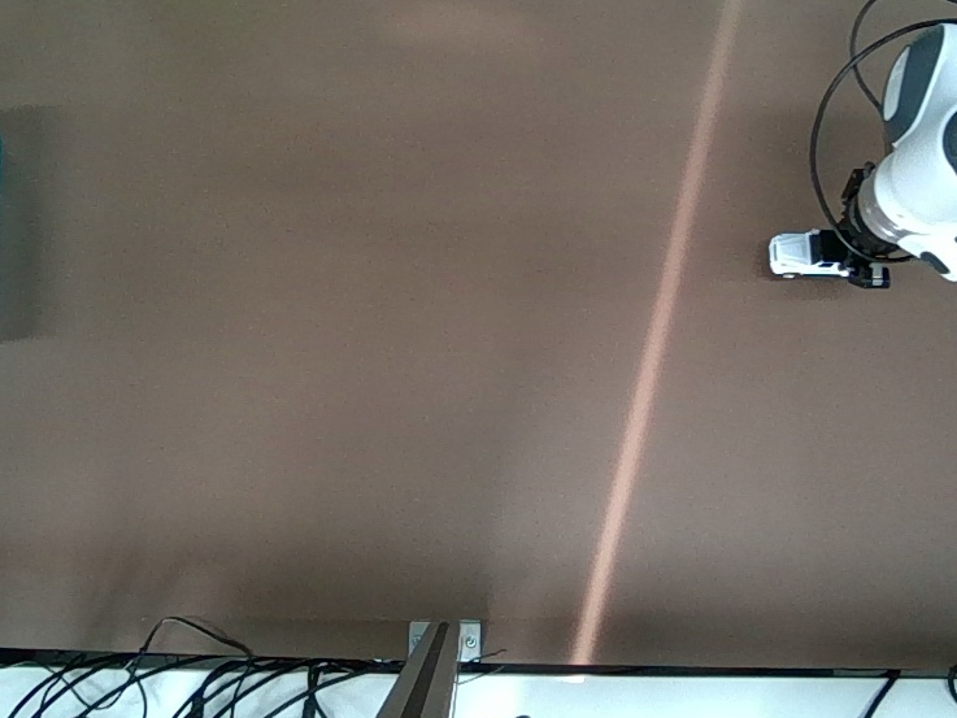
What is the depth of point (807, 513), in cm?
100.1
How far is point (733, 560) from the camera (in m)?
0.99
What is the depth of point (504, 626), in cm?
96.4
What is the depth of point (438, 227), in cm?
112.2
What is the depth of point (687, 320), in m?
1.08
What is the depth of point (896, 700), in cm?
94.6
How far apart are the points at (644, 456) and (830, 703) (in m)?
0.33
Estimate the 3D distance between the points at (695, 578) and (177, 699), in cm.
60.2
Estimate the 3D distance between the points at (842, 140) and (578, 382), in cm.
50.2
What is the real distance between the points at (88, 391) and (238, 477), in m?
0.22
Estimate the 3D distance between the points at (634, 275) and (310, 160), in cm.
45.9
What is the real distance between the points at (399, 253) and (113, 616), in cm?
54.1
